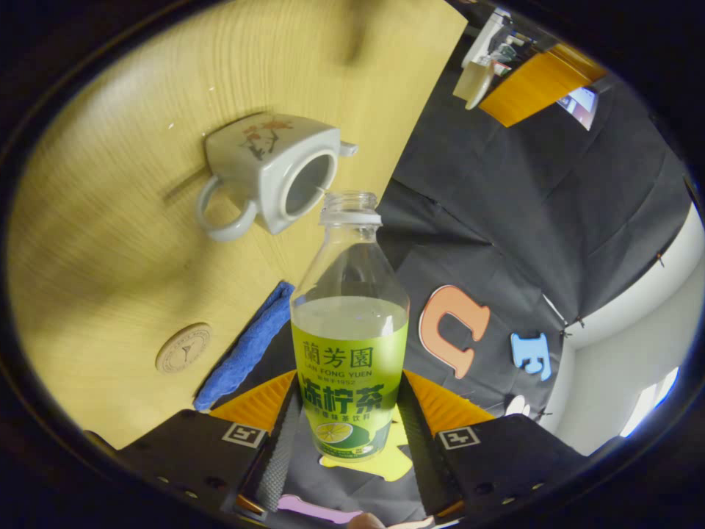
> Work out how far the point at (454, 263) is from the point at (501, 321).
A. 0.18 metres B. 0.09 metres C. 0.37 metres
C.
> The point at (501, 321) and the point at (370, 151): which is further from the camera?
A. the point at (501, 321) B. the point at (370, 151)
A.
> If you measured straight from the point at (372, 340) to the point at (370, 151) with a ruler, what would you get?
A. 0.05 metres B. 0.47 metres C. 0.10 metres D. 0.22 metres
B.
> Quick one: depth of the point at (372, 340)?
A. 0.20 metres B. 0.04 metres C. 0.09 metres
C.
